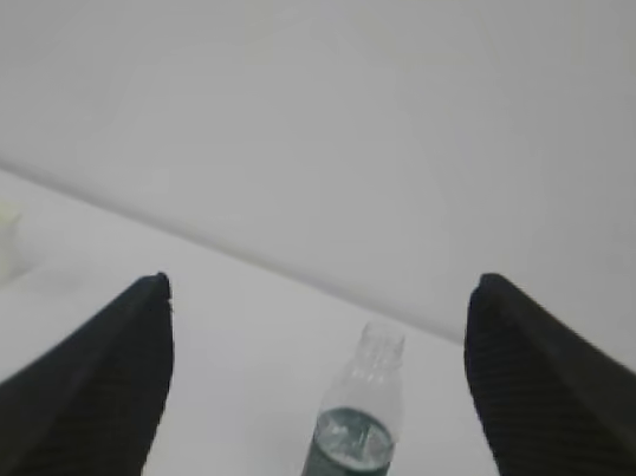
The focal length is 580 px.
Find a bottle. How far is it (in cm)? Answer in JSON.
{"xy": [358, 426], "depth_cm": 39.9}
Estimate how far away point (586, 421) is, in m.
0.080
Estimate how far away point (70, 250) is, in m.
0.699
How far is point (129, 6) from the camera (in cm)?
69.3
